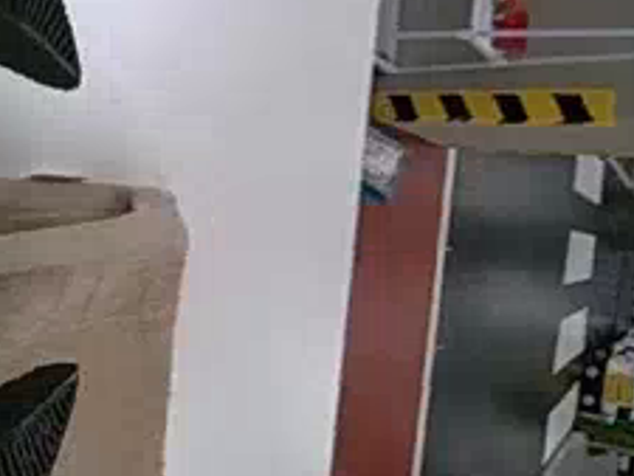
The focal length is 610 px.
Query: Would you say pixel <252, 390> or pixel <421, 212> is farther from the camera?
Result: Pixel <421, 212>
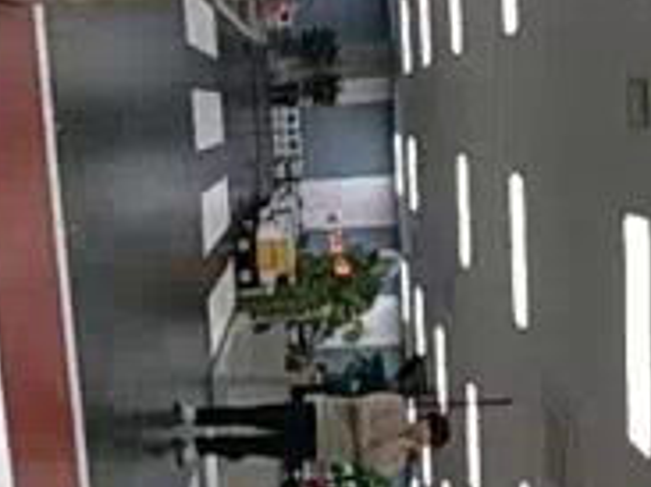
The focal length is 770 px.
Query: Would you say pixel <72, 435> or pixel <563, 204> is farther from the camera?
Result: Pixel <563, 204>
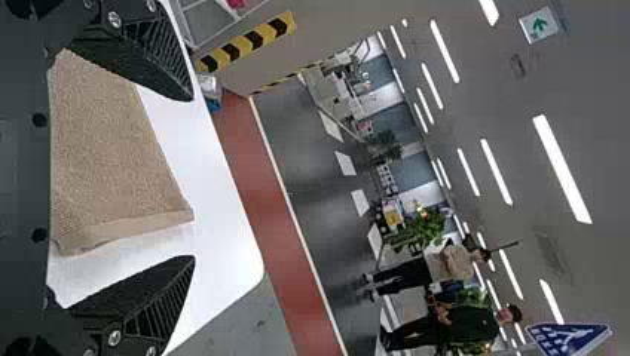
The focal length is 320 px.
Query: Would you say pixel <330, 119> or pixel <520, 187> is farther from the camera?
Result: Pixel <330, 119>
